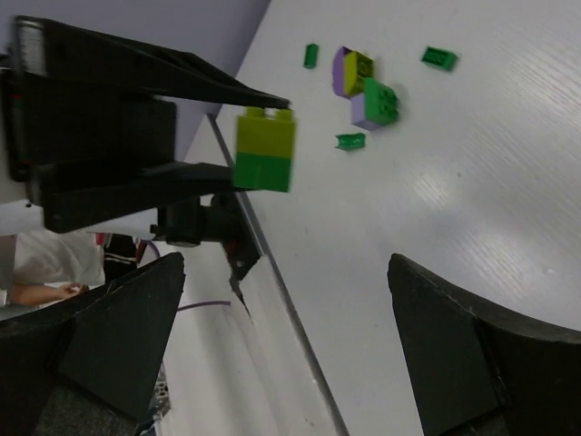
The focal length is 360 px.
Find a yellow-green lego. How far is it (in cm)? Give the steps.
Position in the image: (358, 64)
Endpoints: (359, 53), (359, 93)
Apparent size = 93 - 53 = 40 px
True size ≈ 4.6 cm
Distance from the camera = focal length * true size / apparent size = 360 * 4.6 / 40 = 41.4 cm
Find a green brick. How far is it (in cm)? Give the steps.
Position in the image: (257, 172)
Endpoints: (235, 169), (290, 175)
Apparent size = sqrt((290 - 235)^2 + (175 - 169)^2) = 55 px
True size ≈ 3.0 cm
Distance from the camera = focal length * true size / apparent size = 360 * 3.0 / 55 = 19.6 cm
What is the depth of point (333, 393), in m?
0.426
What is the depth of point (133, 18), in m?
0.612
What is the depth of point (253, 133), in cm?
18.7
